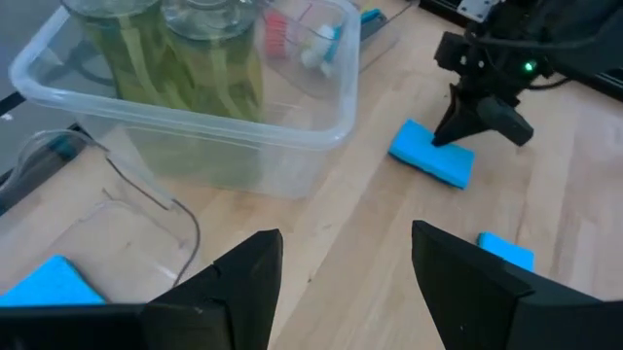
Which is closer to where the photo was taken from, pixel (67, 164) or pixel (167, 119)?
Answer:
pixel (167, 119)
Measure how much further back pixel (369, 41) is relative to pixel (124, 118). Roughly is fine.
Answer:
0.30 m
How far from the camera would you say pixel (419, 311) is? Roughly is fine.
Answer:
0.32 m
From where the camera sits, does pixel (274, 262) lie nearer than pixel (304, 288)? Write 1 for yes and 0 for no.
Answer:
1
